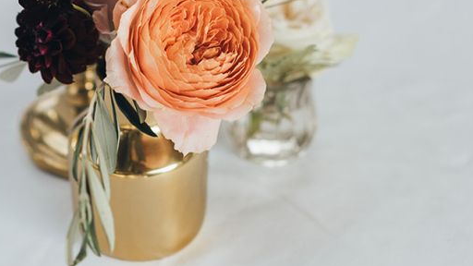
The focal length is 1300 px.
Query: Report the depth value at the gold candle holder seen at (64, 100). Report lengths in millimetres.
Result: 794 millimetres
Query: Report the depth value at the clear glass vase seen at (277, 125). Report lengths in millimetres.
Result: 766 millimetres
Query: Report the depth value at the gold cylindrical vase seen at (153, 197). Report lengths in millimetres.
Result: 680 millimetres
